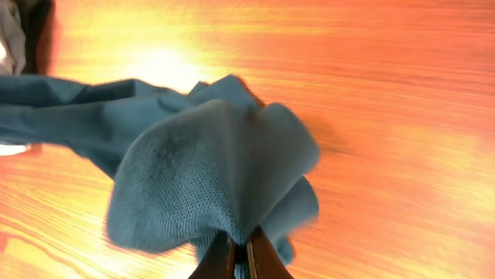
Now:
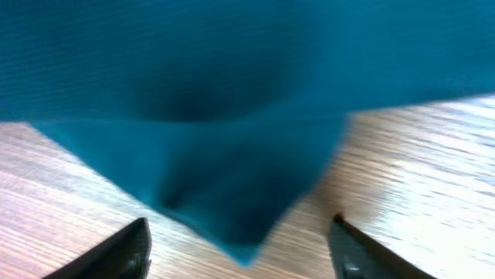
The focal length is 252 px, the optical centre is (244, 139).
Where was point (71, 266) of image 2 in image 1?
on the gripper
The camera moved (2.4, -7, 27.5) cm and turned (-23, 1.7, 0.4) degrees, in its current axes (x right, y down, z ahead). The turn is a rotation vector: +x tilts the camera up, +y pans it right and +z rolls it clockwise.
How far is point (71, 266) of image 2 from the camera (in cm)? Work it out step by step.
Match in image 1: it moves with the camera, so can't triangulate
Depth by eye ≈ 5.9 cm
